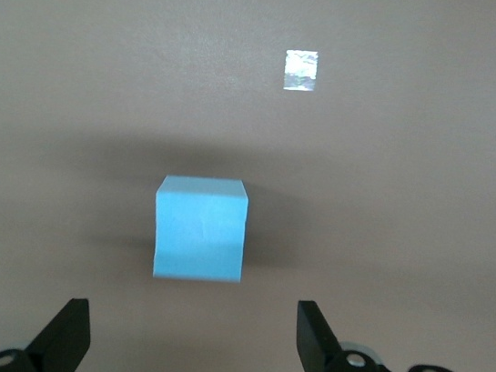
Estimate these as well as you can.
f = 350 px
- foreground pick, the pale shiny square vs the blue block: the blue block
- width (the pale shiny square): 26 millimetres
